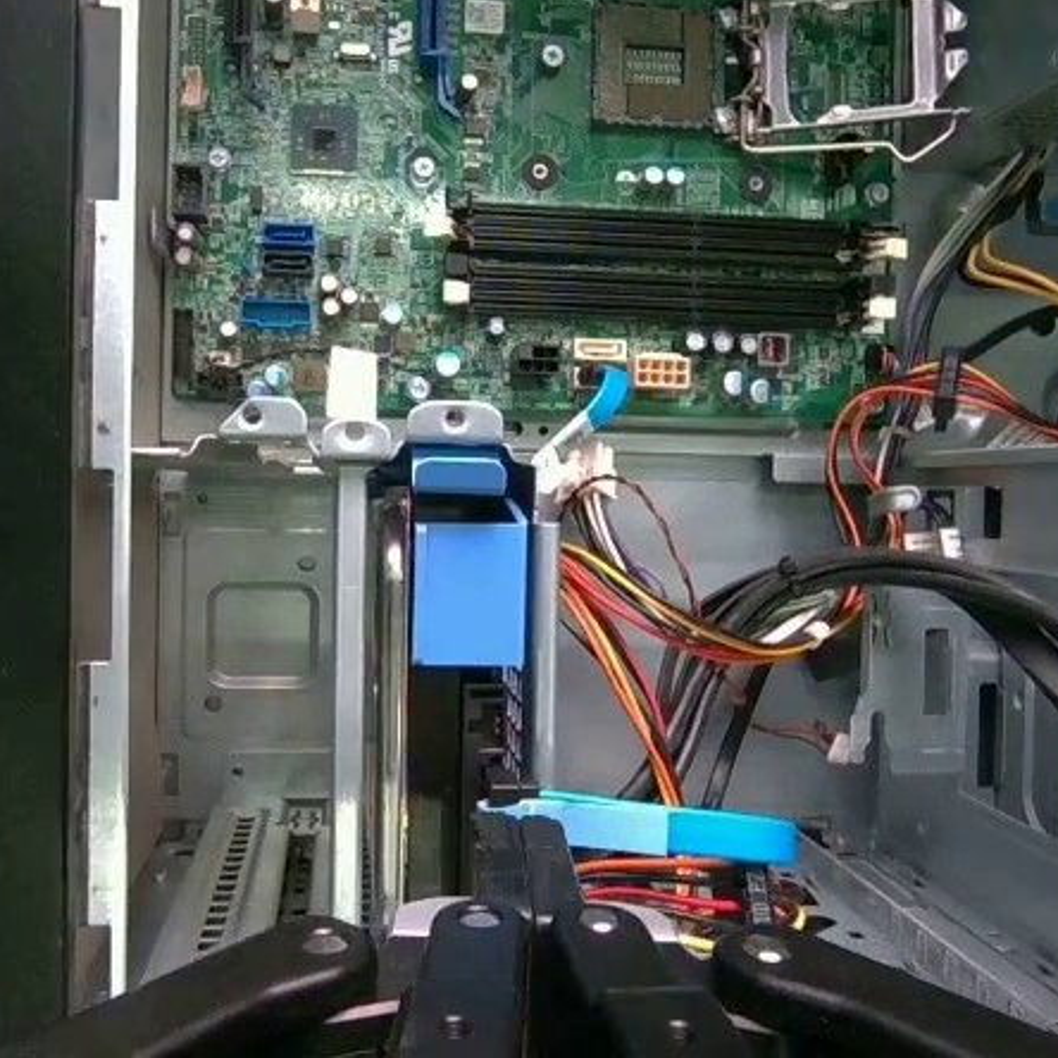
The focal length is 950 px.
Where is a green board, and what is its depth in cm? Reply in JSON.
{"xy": [241, 134], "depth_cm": 30.8}
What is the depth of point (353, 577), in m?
0.17
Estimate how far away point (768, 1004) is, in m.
0.10
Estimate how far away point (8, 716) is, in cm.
14.9
